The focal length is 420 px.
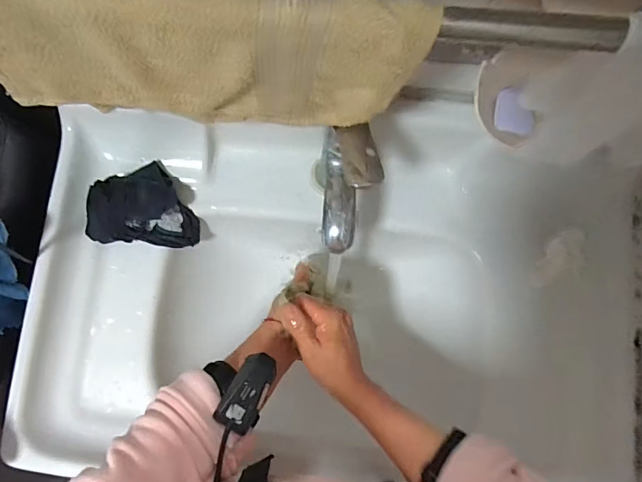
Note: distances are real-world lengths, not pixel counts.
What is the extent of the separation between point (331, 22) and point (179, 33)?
101 millimetres

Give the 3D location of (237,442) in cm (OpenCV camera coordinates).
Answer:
(-7.5, 17.9, 36.1)

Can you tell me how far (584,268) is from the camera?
558 mm

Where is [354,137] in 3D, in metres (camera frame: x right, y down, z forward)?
(0.029, -0.096, 0.408)

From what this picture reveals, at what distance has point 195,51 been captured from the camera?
298mm

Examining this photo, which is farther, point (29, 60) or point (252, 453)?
point (252, 453)

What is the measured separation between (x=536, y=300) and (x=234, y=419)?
1.326ft

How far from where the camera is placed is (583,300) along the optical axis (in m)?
0.546

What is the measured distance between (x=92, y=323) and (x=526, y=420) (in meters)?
0.555

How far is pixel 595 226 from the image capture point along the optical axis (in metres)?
0.562

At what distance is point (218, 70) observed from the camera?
0.317 metres

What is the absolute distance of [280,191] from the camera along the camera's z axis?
1.957 ft

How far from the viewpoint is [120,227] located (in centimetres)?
50.3

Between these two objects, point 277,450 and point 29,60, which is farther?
point 277,450

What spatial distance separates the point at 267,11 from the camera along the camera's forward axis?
0.876 feet

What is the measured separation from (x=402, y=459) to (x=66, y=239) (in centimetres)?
46.1

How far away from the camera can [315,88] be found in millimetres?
347

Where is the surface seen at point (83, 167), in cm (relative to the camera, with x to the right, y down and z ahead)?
(-31.6, -9.8, 52.9)

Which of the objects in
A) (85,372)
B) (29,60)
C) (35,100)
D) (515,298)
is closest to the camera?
(29,60)

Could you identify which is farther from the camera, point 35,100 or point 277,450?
point 277,450

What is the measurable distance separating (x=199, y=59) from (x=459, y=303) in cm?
45.0

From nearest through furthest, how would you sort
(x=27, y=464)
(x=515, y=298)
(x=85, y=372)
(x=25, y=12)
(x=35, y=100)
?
(x=25, y=12)
(x=35, y=100)
(x=27, y=464)
(x=85, y=372)
(x=515, y=298)

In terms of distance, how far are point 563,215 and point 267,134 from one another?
38.7cm
